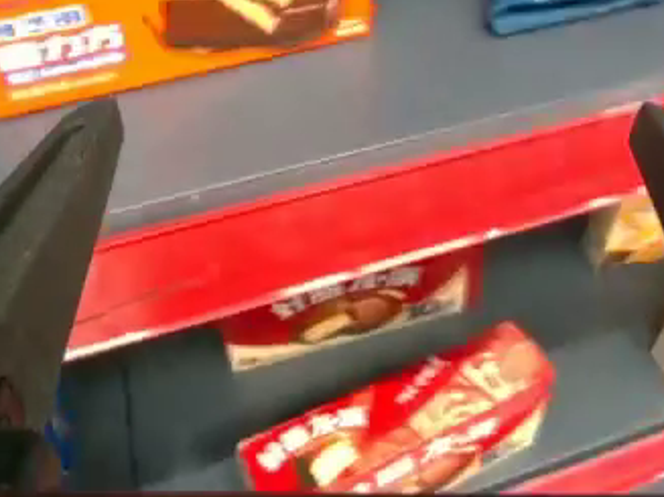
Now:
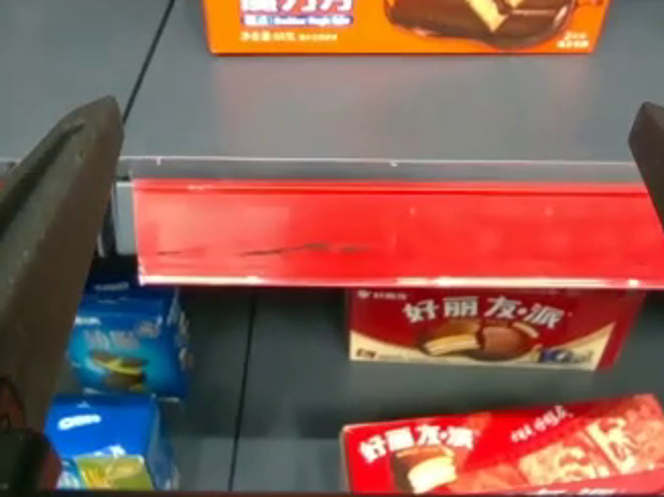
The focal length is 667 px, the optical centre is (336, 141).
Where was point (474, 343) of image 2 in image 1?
[348, 320]
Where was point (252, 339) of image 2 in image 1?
[130, 383]
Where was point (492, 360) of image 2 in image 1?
[368, 330]
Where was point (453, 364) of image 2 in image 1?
[333, 345]
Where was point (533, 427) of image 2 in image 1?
[414, 384]
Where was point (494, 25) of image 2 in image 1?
[270, 28]
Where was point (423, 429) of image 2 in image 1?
[314, 421]
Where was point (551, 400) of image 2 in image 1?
[428, 352]
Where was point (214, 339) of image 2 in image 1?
[89, 396]
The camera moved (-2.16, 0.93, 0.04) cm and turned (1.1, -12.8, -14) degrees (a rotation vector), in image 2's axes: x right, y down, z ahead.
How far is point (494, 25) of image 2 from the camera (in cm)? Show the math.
Match in image 1: (270, 28)
Lens distortion: small
Without the rotation = (270, 28) rotated by (-1.1, 12.8, 14) degrees = (446, 46)
Parallax in x = 446 - 494 = -48 px
Pixels from centre = 446 - 336 = 110 px
Depth = (focal length × move right - pixels from centre × move ahead) / parallax = (667 × (-2.16) - 110 × 0.04) / (-48) = (-1440.72 - 4.4) / (-48) = -1445.12 / (-48) = 30.1 cm
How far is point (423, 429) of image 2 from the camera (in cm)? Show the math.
Match in image 1: (314, 421)
Lens distortion: small
Without the rotation = (314, 421) rotated by (-1.1, 12.8, 14) degrees = (393, 442)
Parallax in x = 393 - 423 = -30 px
Pixels from centre = 393 - 336 = 57 px
Depth = (focal length × move right - pixels from centre × move ahead) / parallax = (667 × (-2.16) - 57 × 0.04) / (-30) = (-1440.72 - 2.28) / (-30) = -1443 / (-30) = 48.1 cm
